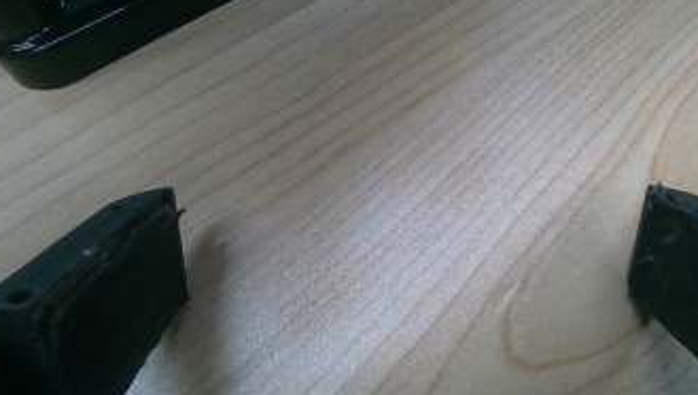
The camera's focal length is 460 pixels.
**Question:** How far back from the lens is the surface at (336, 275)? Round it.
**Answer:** 4 in

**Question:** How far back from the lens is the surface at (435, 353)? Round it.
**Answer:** 3 in

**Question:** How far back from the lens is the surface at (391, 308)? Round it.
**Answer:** 4 in

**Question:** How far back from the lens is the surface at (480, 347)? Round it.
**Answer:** 3 in

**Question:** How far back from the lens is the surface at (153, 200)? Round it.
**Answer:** 3 in

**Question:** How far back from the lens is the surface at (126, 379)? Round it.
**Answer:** 3 in

